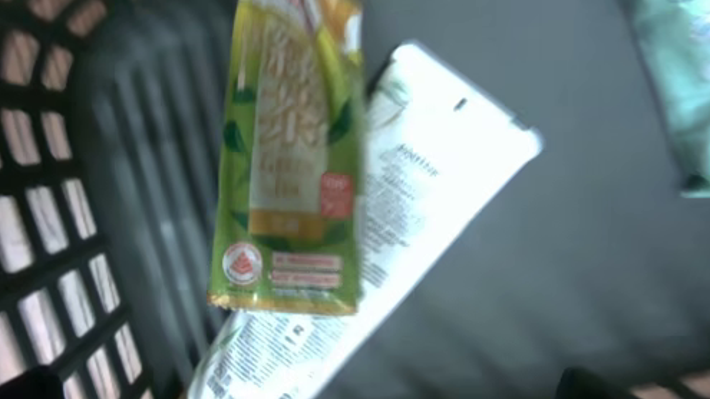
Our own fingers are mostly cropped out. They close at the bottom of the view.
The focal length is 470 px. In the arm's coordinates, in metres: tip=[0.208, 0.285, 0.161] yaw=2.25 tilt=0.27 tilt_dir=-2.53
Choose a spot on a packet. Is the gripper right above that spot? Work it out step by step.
Packet: pixel (290, 185)
Where the gripper would land: (294, 289)
Error right in the picture ≈ -0.002 m
Error up in the picture ≈ 0.035 m
Picture right, in the arm's axes = (cos(yaw), sin(yaw)) = (cos(2.25), sin(2.25)) = (-0.628, 0.778)
Picture up, in the arm's axes = (-sin(yaw), cos(yaw)) = (-0.778, -0.628)
Move = error right × picture right + error up × picture up = -0.002 × (-0.628, 0.778) + 0.035 × (-0.778, -0.628) = (-0.026, -0.024) m
Target = tip + move = (0.208, 0.285) + (-0.026, -0.024) = (0.182, 0.261) m
Distance to move = √((-0.026)² + (-0.024)²) = 0.035 m
Lined up (within 0.02 m)? 0.035 ≥ 0.02, so no
